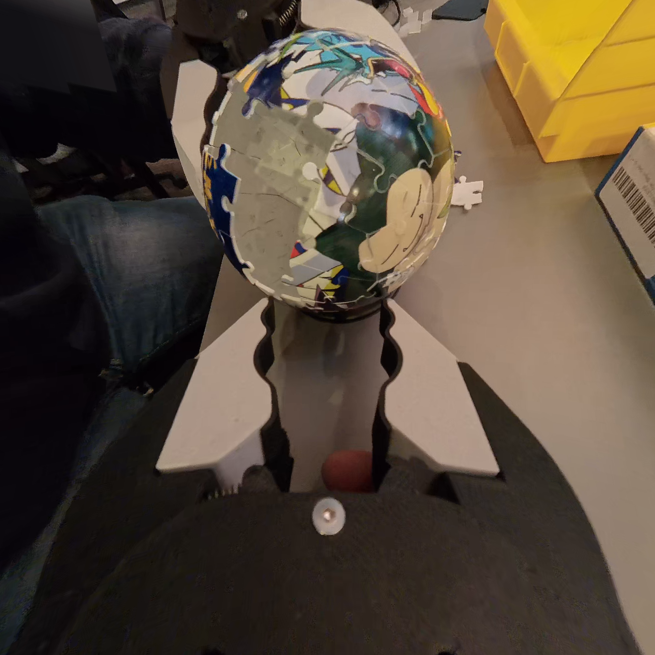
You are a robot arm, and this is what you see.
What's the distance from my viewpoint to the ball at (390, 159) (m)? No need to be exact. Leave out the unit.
0.10

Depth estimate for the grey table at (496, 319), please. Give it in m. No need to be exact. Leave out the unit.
0.18

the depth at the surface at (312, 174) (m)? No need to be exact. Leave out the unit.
0.10

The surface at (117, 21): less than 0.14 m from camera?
no

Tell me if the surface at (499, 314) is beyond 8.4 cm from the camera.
yes

